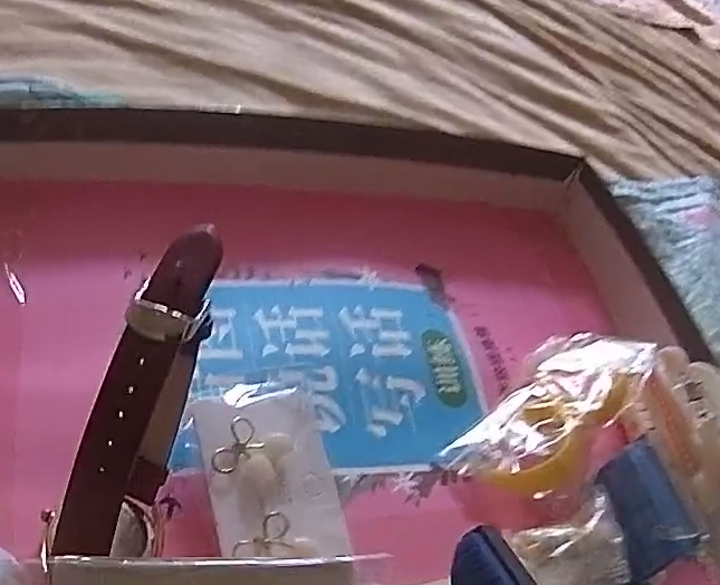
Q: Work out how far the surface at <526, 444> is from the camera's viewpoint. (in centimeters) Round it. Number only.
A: 22
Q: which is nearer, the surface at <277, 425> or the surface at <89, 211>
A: surface at <277, 425>
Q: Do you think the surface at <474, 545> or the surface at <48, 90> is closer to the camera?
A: surface at <474, 545>
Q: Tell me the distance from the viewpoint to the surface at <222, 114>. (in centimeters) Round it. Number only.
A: 28
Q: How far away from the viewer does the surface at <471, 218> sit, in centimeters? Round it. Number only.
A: 33
